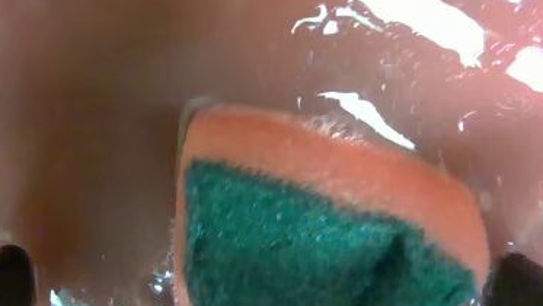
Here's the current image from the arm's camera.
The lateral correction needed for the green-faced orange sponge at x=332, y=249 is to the right.
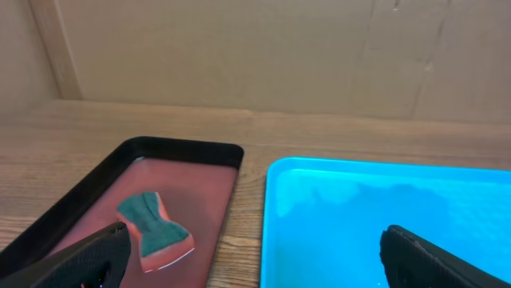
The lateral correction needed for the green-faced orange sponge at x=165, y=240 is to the left.
